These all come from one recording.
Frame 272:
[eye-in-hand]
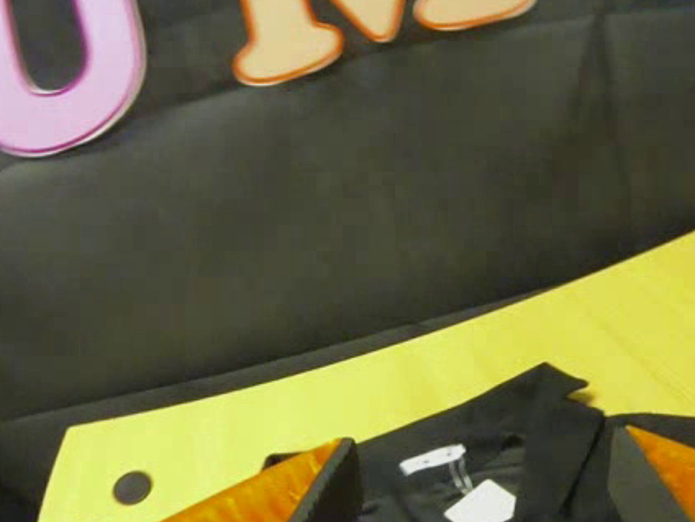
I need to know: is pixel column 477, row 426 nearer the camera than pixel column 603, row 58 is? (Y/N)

Y

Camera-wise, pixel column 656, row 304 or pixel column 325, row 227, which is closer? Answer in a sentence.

Pixel column 656, row 304 is closest.

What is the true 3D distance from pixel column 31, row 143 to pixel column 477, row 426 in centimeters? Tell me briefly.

Around 56 cm, point to point.

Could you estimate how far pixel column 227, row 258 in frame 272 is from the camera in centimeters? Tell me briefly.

57 cm or so.

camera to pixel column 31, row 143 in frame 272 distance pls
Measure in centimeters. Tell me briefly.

About 50 cm.

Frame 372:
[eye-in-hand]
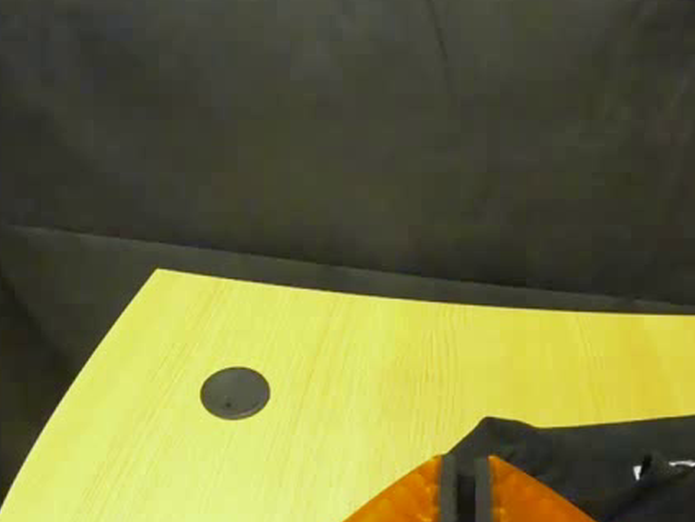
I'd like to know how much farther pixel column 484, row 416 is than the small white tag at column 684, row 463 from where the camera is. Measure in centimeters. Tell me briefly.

8 cm.

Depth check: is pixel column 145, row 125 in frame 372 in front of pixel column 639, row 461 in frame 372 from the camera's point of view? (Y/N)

N

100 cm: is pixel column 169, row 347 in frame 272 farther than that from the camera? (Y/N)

N

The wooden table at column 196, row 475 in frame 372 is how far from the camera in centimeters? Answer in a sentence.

It's about 30 cm away.

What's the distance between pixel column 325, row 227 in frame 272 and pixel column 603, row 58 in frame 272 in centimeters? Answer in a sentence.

It's about 38 cm.

